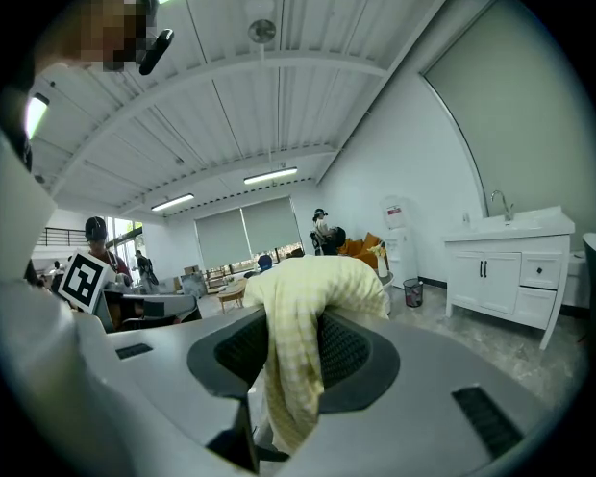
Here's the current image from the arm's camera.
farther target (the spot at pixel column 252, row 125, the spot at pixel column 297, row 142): spot at pixel column 297, row 142
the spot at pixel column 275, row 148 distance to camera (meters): 2.55
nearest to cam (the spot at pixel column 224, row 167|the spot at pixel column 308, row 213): spot at pixel column 224, row 167
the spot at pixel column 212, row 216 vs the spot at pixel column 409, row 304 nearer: spot at pixel column 409, row 304
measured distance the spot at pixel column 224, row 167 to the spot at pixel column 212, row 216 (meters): 2.08
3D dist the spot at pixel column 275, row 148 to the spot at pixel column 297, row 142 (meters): 0.45
